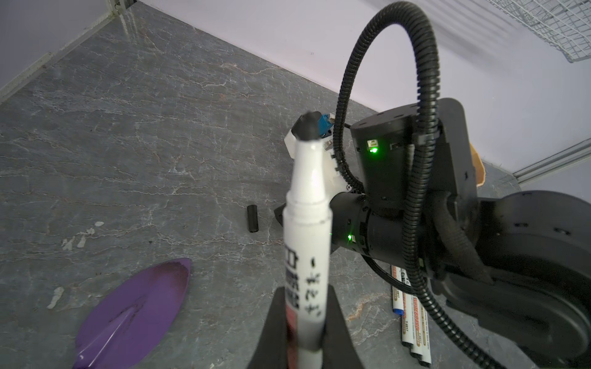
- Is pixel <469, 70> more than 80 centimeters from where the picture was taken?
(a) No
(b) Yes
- (a)
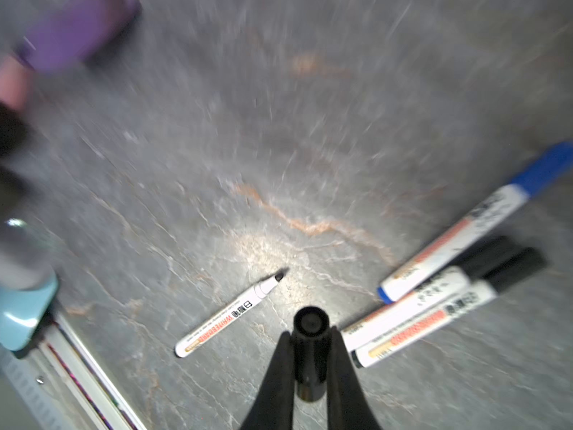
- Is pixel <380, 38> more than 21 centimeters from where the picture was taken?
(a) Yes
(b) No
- (b)
